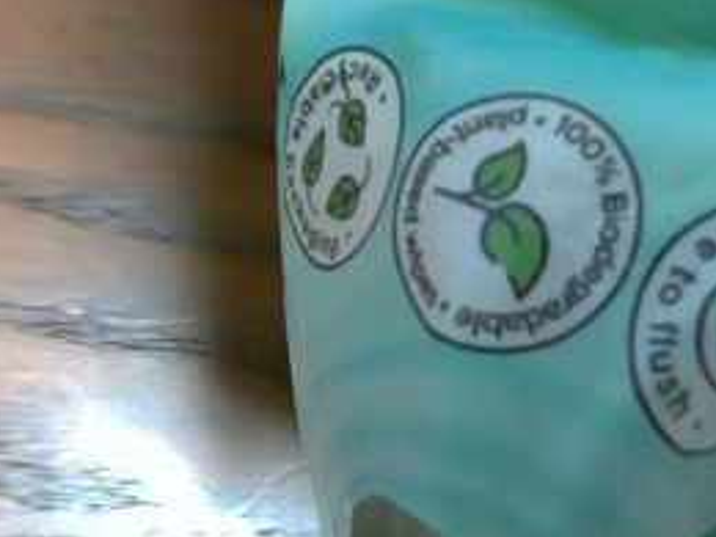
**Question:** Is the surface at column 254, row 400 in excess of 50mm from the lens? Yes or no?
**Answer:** Yes

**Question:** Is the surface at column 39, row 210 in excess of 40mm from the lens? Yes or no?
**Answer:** Yes

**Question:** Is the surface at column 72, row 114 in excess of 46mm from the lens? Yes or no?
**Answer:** Yes

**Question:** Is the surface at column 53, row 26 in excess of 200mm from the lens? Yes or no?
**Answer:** No

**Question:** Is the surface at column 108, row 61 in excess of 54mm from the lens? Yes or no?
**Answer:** Yes

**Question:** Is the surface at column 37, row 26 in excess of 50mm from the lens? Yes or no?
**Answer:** Yes

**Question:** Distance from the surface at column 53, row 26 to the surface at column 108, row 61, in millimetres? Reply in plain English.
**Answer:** 6mm

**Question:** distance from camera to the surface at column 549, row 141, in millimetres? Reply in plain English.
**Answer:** Around 58mm.

